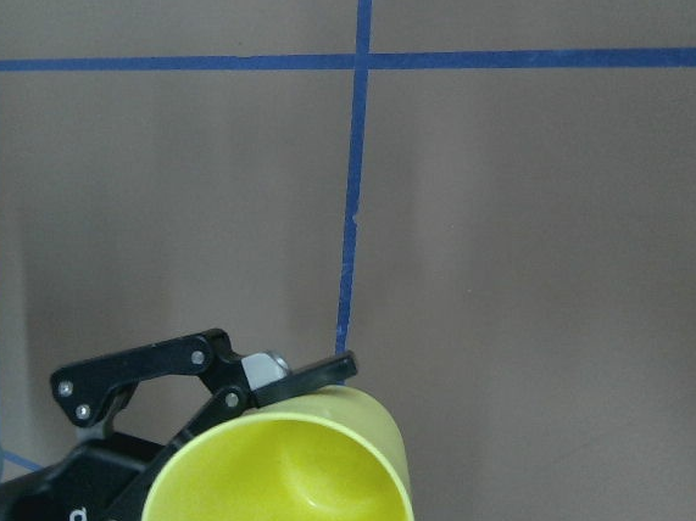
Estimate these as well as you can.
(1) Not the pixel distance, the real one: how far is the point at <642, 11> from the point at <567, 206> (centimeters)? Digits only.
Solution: 11.0
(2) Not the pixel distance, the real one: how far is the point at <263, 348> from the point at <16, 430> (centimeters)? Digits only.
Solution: 34.4
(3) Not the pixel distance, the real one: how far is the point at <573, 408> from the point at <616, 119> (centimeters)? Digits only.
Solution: 17.2
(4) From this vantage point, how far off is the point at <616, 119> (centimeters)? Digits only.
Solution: 30.8
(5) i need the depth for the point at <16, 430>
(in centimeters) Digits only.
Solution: 59.9
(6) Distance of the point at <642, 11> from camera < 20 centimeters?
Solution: no
